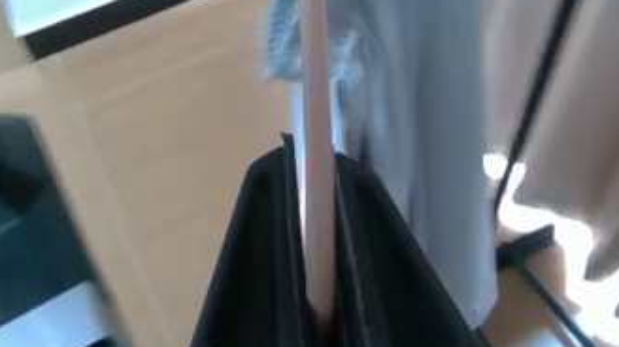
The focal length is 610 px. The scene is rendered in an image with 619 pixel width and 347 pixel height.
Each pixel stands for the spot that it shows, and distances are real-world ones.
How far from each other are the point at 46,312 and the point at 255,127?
115.6cm

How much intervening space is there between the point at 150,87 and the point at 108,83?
124 mm

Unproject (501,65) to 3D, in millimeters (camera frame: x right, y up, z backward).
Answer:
(359, 205, -1209)

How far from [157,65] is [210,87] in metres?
0.186

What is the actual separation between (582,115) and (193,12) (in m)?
1.184

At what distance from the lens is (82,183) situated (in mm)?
1487

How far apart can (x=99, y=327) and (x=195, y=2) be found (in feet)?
5.258

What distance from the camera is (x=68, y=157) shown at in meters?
1.542

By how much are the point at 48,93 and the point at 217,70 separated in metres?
0.485

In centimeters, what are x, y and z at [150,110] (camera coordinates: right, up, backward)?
(-42.5, 16.6, -161.3)

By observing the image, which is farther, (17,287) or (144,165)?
(144,165)

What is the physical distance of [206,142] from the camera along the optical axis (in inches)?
60.49

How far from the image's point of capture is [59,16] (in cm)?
172.0

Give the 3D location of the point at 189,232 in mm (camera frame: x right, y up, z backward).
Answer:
(-275, -136, -1380)

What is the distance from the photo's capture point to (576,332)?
3.855ft

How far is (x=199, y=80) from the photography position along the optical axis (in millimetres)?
1672

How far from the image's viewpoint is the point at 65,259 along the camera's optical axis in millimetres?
456

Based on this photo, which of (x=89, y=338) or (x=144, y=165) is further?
(x=144, y=165)

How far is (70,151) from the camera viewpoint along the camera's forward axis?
1.555 meters

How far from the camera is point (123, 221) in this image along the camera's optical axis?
1412 millimetres
